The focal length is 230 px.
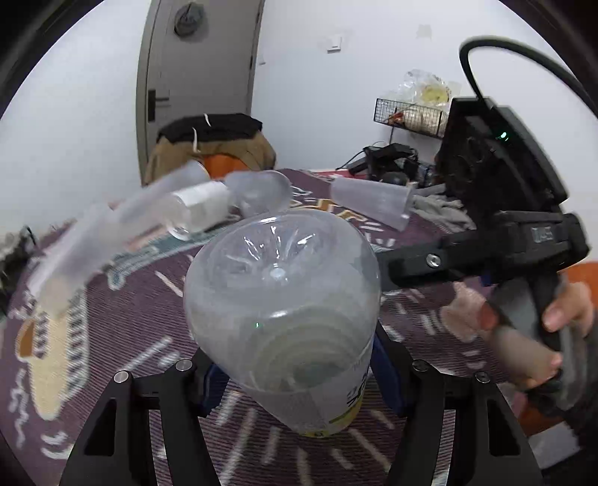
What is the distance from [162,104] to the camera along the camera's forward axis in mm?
1048

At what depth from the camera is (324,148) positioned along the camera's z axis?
1.106 metres

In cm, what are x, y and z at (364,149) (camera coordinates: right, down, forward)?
(17.5, -30.6, 56.8)

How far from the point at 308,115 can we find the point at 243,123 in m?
0.404

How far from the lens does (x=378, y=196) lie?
0.369m

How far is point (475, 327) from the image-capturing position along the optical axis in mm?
214

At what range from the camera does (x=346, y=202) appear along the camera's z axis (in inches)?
16.57

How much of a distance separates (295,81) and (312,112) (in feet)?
0.866

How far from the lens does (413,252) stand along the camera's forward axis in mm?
90

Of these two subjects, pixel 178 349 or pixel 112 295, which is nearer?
pixel 178 349

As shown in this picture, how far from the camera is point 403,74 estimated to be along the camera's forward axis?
62.3cm

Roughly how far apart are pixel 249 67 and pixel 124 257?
5.791ft

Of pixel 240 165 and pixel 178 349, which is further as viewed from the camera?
pixel 240 165

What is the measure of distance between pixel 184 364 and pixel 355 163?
2.281 feet

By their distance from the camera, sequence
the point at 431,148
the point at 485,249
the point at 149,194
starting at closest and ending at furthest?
the point at 485,249, the point at 149,194, the point at 431,148

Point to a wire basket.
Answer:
[411, 116]

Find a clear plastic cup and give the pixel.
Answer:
(280, 310)

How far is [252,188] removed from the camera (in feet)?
1.004

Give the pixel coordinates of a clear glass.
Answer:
(198,209)

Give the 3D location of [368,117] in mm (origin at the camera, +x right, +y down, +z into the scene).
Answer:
(297, -626, 838)
